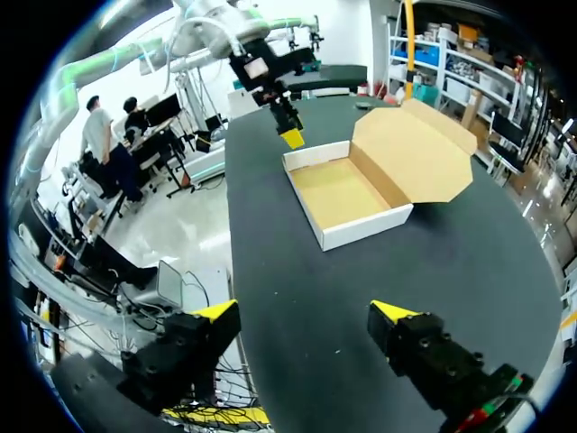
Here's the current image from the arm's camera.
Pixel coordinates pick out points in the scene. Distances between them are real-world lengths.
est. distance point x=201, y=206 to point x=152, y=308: 100.0 cm.
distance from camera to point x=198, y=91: 130.8 cm.
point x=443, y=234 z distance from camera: 24.6 cm.
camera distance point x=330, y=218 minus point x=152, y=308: -45.1 cm.
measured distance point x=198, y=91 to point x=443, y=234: 218.6 cm.
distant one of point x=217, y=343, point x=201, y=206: Point x=201, y=206.
